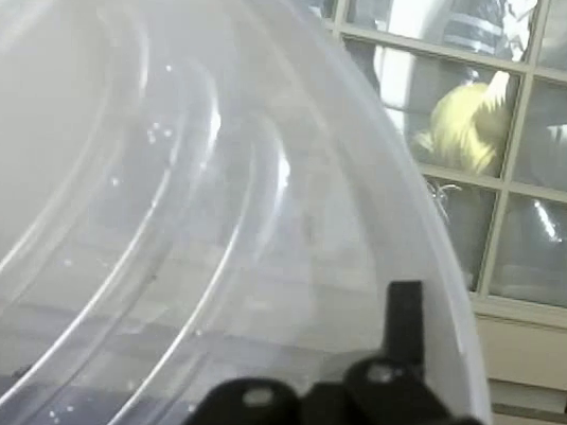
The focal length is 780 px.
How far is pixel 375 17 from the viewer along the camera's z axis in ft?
4.001

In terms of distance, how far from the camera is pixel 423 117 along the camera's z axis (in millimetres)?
1247

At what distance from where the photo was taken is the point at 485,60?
3.986ft

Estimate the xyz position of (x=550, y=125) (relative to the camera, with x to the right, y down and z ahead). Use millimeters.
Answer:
(440, -145, 1237)

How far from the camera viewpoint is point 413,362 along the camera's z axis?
127 millimetres

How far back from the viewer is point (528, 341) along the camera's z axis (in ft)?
4.257

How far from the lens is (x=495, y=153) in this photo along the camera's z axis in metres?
1.250

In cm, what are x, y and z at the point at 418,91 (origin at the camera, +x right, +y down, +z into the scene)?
(21.7, -19.5, 124.1)

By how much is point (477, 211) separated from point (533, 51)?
0.276 metres

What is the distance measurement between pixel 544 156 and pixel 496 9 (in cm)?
25.2

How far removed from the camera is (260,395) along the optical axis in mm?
116

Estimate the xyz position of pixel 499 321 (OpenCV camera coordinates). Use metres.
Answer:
(0.369, 0.188, 1.290)

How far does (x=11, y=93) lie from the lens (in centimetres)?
19.1

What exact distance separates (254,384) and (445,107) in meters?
1.171

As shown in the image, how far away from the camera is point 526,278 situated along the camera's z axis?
1.288 meters
